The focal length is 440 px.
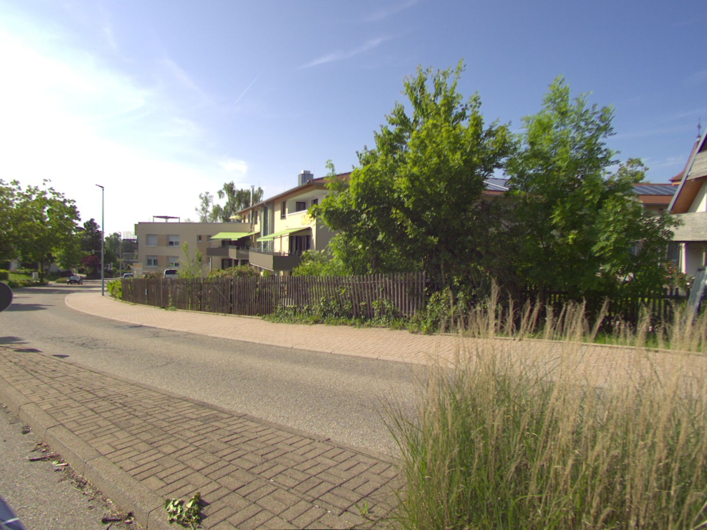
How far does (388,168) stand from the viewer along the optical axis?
9993 millimetres

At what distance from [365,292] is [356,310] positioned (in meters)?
0.60

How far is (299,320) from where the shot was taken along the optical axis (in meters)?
11.8

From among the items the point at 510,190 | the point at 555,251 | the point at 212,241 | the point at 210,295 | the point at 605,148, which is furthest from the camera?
the point at 212,241

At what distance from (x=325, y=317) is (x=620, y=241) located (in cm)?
662

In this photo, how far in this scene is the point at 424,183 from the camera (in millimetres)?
8850

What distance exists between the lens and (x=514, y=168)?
8.86m

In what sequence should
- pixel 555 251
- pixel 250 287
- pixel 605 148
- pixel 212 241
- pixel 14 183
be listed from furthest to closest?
pixel 212 241, pixel 14 183, pixel 250 287, pixel 555 251, pixel 605 148

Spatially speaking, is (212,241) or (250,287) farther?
(212,241)

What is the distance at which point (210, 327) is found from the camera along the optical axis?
1168 centimetres

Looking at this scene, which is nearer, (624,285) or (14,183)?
(624,285)

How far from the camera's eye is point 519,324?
10.1m

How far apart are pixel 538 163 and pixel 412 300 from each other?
3.72 m

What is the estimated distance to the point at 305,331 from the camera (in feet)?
33.9

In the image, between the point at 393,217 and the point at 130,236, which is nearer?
the point at 393,217

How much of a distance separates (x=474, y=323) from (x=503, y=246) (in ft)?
5.52

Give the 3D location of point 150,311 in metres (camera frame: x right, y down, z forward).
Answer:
(-8.32, 1.84, 17.58)

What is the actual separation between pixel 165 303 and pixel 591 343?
51.1 feet

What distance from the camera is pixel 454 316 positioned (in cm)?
912

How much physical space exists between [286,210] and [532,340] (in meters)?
32.6

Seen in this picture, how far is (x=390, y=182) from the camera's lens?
31.3 ft

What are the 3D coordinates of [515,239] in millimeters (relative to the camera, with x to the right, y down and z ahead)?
(3253, -499, 9179)

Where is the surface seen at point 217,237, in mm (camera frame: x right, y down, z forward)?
(-17625, -3468, 56087)
